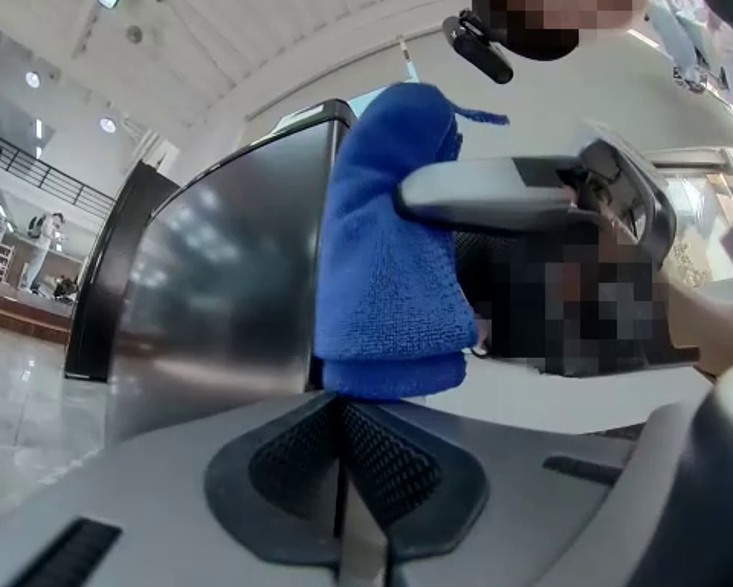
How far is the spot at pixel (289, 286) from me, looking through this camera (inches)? 5.0 inches
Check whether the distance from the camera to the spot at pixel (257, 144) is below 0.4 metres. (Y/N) Y
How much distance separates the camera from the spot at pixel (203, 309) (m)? 0.143 metres
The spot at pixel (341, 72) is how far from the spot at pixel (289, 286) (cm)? 240.4 centimetres
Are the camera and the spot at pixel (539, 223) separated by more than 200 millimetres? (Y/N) N
